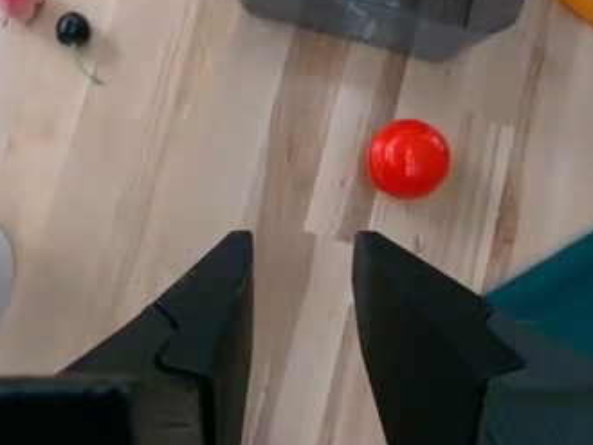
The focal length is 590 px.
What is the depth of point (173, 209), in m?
0.417
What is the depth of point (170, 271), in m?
0.410
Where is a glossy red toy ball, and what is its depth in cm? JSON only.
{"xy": [410, 155], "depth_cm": 38.6}
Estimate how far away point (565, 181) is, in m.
0.424
